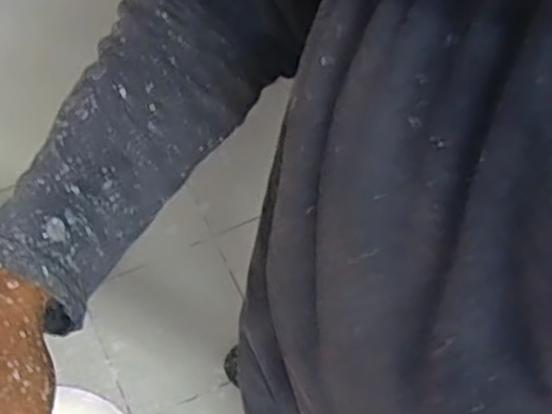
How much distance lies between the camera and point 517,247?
0.22 metres

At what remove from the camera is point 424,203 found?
25.5cm

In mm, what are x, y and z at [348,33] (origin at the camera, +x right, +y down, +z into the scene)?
(23, -58, 269)

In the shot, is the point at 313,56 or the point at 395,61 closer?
the point at 395,61

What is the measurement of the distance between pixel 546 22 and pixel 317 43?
97mm

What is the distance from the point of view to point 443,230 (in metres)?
0.25

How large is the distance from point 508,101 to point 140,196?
0.25m

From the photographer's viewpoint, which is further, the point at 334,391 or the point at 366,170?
the point at 334,391

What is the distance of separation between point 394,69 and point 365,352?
0.379 feet

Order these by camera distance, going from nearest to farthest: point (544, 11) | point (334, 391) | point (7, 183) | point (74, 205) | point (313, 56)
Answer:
point (544, 11) < point (313, 56) < point (334, 391) < point (74, 205) < point (7, 183)

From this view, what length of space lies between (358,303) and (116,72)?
7.94 inches

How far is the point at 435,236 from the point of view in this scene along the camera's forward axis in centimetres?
25.5

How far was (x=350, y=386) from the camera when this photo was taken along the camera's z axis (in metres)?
0.32

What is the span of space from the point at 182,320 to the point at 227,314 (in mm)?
100

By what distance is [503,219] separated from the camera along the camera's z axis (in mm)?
226

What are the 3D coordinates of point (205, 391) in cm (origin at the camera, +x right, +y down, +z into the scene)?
(-14.2, 37.5, 148.9)

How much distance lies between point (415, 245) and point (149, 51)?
8.69 inches

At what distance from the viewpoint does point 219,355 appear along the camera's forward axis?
1536mm

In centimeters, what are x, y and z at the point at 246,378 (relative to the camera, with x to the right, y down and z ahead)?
(-2.0, 12.2, 52.4)

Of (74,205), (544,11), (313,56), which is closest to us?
(544,11)

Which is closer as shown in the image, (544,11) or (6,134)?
(544,11)

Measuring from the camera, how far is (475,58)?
0.23 m

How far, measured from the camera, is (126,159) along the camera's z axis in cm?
40.8
